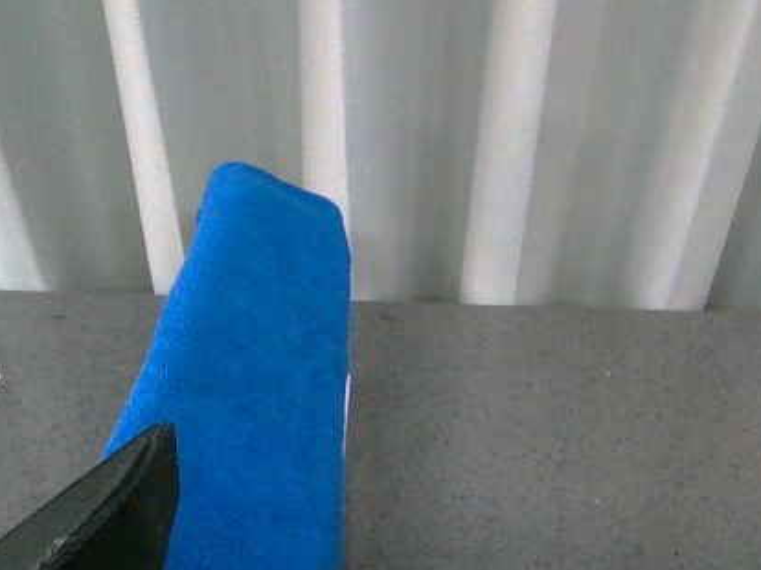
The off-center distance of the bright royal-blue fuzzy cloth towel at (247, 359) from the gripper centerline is 80 mm to the left.
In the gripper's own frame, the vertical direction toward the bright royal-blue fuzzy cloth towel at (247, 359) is down.
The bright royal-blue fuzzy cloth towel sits 333 mm from the camera.
